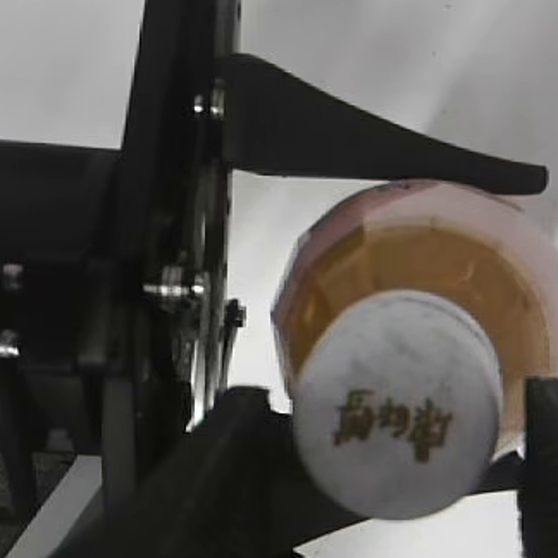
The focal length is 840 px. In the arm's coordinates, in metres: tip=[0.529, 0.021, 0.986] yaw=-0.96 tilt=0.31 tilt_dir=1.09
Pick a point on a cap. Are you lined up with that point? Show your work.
Cap: at (398, 426)
Going straight down, the gripper lands at: (397, 445)
Offset right in the picture ≈ 0.002 m
Offset up in the picture ≈ 0.007 m
Picture right, in the arm's axes = (cos(yaw), sin(yaw)) = (cos(-0.96), sin(-0.96)) = (0.574, -0.819)
Picture up, in the arm's axes = (-sin(yaw), cos(yaw)) = (0.819, 0.574)
Move = offset right × picture right + offset up × picture up = 0.002 × (0.574, -0.819) + 0.007 × (0.819, 0.574) = (0.007, 0.002) m
Goal = tip + move = (0.529, 0.021) + (0.007, 0.002) = (0.536, 0.023) m
Distance to move = √(0.007² + 0.002²) = 0.007 m
Lined up (within 0.02 m)? 0.007 < 0.02, so yes
